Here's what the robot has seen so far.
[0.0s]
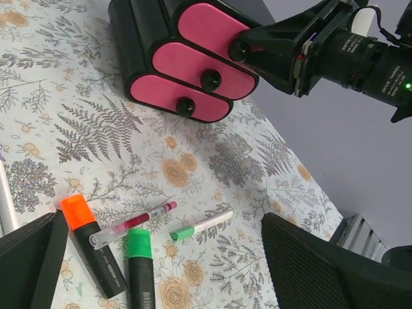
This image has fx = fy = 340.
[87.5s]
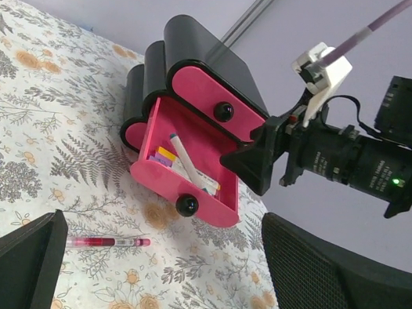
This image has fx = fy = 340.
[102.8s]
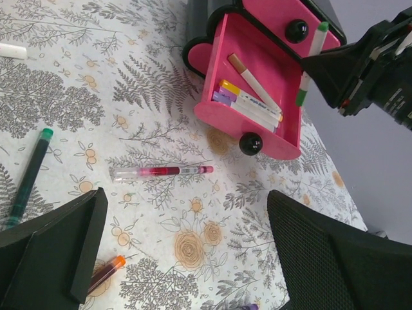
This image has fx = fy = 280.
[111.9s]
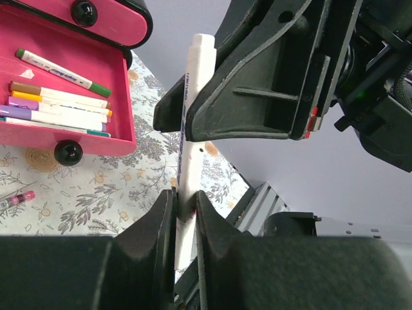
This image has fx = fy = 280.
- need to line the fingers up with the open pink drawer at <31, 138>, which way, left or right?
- Left
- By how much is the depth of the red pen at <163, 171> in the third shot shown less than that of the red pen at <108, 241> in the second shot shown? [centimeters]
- 8.2 cm
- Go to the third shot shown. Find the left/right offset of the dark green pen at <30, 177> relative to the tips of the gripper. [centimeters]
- 12.9 cm to the left
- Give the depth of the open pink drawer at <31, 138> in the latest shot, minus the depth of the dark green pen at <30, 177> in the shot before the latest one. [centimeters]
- 6.6 cm
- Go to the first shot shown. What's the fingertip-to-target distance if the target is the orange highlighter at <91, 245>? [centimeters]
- 19.0 cm
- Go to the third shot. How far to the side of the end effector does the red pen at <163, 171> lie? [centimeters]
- 2.8 cm to the left
